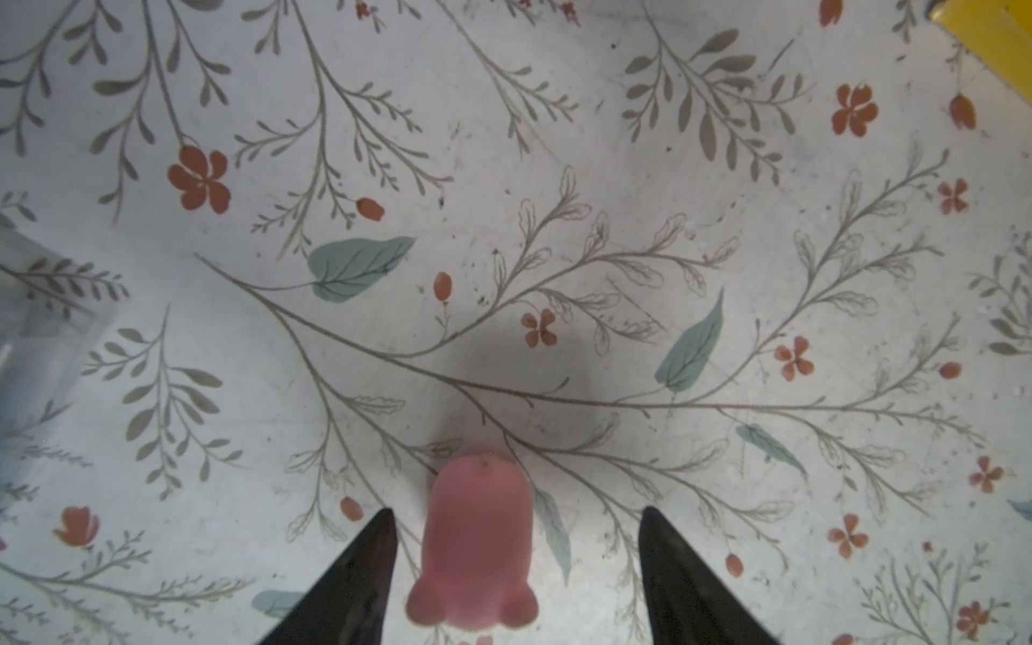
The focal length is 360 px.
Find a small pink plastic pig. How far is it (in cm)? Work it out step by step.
Location: (471, 589)
Edge pixels: (422, 545), (531, 539)
Size in the image = √((531 − 422)² + (545 − 539)²) = 109 px
Real size ≈ 3.0 cm
Depth = focal length × real size / size in the image = 360 × 3.0 / 109 = 9.9 cm
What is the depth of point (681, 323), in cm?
11.9
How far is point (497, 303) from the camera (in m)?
0.115
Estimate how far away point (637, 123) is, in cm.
11.5
